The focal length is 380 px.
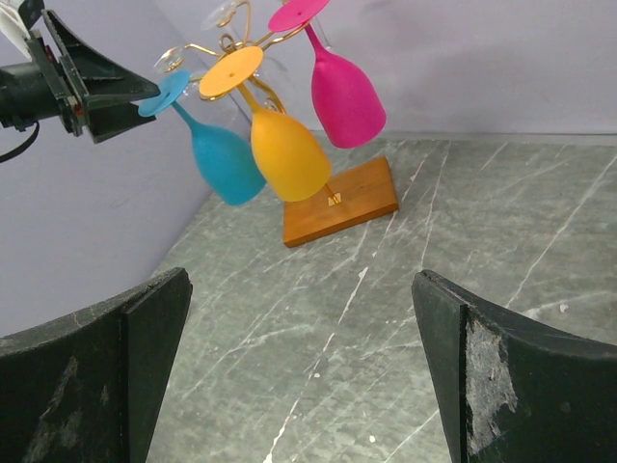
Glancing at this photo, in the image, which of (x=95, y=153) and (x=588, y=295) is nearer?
(x=588, y=295)

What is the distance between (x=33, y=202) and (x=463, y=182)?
0.757 metres

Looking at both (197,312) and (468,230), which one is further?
(197,312)

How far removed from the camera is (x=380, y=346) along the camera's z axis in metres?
0.504

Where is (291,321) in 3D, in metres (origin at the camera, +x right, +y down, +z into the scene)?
(-0.038, 0.146, 0.596)

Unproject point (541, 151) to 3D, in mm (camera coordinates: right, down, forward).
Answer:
(336, -115, 560)

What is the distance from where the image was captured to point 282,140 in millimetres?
426

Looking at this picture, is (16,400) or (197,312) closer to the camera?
(16,400)

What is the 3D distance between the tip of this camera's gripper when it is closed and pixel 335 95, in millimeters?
340

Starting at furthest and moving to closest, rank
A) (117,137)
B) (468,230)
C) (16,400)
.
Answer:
1. (117,137)
2. (468,230)
3. (16,400)

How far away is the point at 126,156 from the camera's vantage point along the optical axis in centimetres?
79.5

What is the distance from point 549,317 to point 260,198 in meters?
0.581

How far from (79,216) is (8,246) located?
124mm

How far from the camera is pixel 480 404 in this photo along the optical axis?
0.306 ft

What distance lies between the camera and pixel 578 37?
45.6 centimetres

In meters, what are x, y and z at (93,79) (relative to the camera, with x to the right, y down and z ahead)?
(-0.238, -0.160, 0.401)

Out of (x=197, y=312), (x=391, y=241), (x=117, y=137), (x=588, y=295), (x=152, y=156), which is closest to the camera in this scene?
(x=588, y=295)

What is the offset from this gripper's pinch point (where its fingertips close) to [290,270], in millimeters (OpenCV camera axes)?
(-40, 56, 511)

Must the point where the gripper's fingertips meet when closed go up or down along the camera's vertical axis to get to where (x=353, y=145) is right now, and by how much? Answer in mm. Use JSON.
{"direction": "up", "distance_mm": 123}

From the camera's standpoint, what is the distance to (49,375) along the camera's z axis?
0.067 meters

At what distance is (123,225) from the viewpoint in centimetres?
81.2

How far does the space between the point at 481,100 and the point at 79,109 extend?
0.554 metres

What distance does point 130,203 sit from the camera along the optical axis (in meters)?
0.815

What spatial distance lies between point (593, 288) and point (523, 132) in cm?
28.1

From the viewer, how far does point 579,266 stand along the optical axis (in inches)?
17.45

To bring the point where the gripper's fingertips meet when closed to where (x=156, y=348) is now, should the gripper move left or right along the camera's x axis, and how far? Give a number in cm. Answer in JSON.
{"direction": "left", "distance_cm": 4.6}

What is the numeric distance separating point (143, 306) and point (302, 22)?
1.168ft
